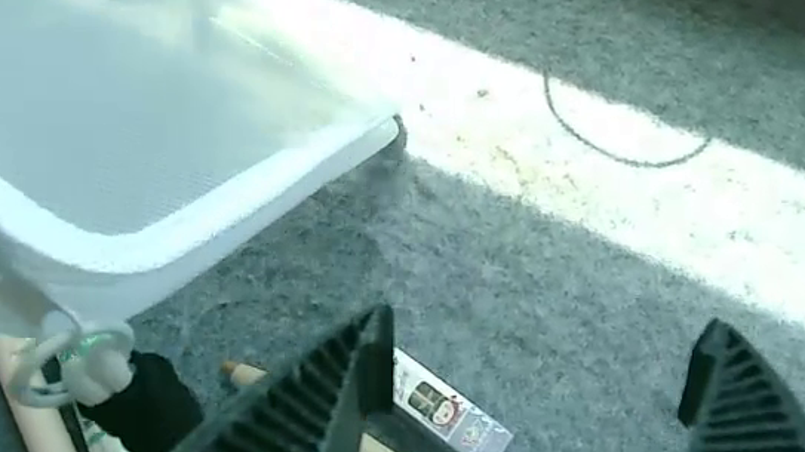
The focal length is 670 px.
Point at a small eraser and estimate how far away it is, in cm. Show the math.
Location: (429, 402)
Edges: (427, 431), (456, 392)
Span in pixels = sqrt((456 - 427)^2 + (431 - 392)^2) = 49 px
True span: about 1.6 cm
Depth = focal length * true span / span in pixels = 670 * 1.6 / 49 = 21.9 cm
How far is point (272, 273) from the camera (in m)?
0.260
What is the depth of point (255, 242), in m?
0.266
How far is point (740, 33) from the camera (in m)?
0.371
